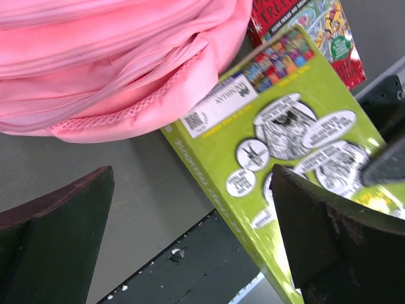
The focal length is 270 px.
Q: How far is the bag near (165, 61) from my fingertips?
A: 93 mm
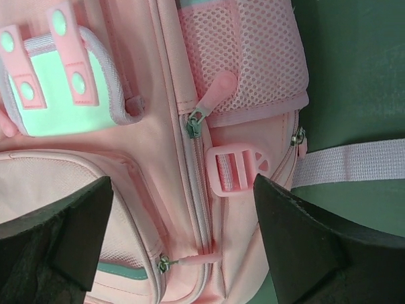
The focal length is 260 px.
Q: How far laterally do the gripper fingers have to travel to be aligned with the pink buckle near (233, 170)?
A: right by 31 mm
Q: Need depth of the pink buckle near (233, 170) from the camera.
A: 166 mm
